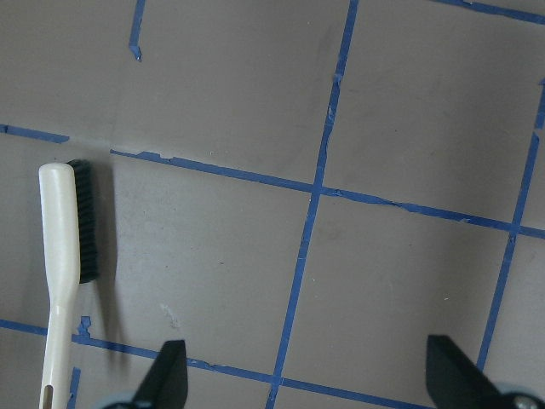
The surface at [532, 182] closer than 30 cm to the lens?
No.
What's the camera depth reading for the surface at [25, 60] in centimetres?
46.8
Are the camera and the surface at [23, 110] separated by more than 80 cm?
No.
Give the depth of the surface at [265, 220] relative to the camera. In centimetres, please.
47.3
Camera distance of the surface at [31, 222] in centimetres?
48.3
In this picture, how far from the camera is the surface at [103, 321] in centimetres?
48.8
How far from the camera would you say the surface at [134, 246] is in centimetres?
48.0
